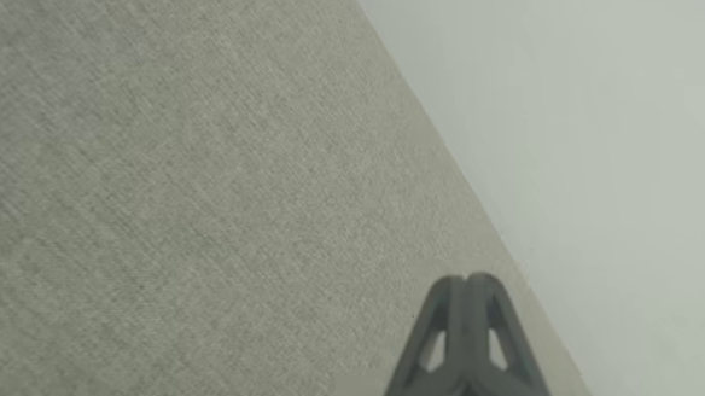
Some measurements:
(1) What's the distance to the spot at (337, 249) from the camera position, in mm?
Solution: 276 mm
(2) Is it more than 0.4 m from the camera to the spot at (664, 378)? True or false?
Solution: true
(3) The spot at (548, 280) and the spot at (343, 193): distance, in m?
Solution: 0.488 m
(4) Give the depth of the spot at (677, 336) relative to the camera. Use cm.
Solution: 69.5 cm
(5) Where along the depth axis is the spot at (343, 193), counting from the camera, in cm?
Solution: 29.7 cm
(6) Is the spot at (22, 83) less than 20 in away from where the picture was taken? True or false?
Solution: true
